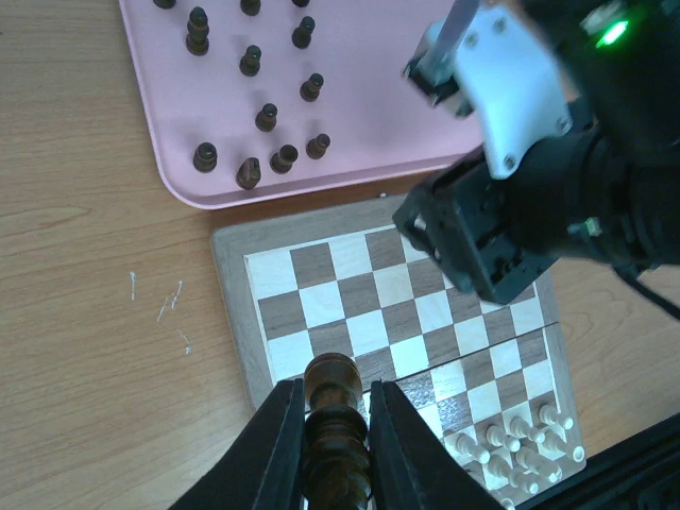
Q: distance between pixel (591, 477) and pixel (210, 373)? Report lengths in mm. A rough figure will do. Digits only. 403
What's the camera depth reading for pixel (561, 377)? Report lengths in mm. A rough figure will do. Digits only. 385
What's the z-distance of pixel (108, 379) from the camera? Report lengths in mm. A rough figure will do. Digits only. 283
